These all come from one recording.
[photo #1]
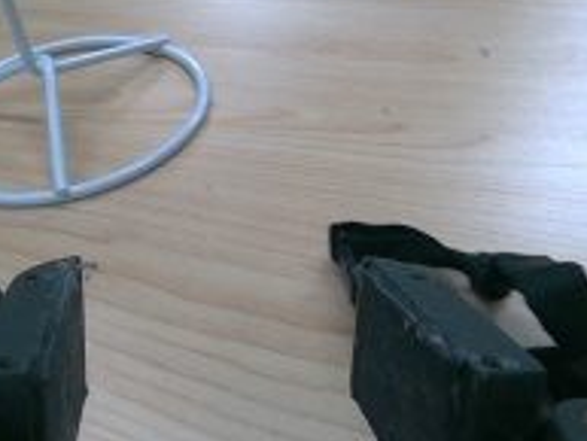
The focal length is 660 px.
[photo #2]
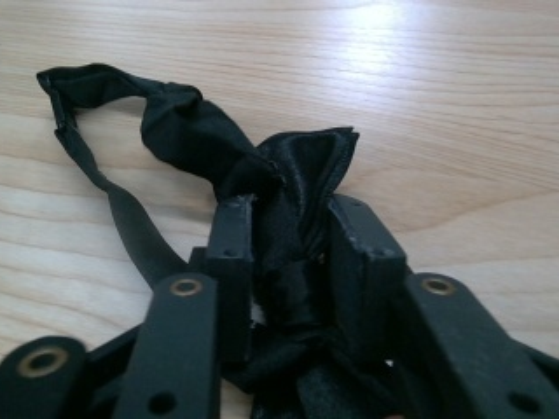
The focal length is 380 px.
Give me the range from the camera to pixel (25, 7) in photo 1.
Approximately 400 millimetres
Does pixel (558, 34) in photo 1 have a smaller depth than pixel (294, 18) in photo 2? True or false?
False
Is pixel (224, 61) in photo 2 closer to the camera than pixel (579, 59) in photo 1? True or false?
True
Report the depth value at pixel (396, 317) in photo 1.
Approximately 91 millimetres
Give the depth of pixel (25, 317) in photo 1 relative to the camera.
Approximately 79 millimetres
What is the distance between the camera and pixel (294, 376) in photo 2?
Approximately 79 millimetres
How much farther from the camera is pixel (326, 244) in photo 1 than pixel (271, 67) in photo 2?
83 millimetres
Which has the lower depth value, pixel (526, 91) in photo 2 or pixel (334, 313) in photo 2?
Pixel (334, 313) in photo 2
